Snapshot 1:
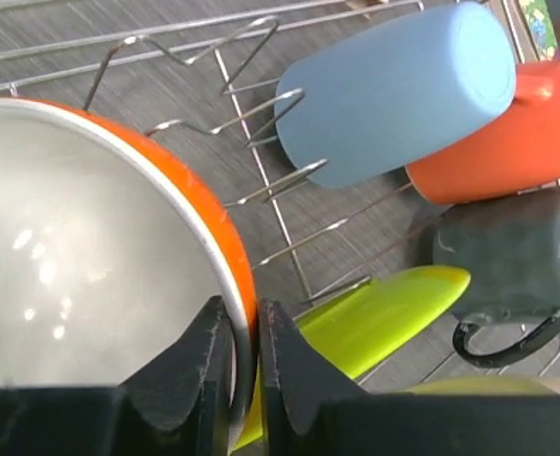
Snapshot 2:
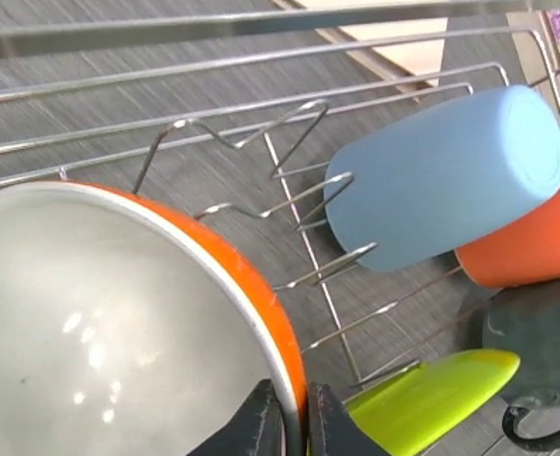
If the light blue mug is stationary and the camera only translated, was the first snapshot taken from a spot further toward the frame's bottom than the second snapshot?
yes
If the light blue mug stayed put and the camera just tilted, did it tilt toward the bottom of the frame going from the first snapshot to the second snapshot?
no
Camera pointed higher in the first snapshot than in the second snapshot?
no
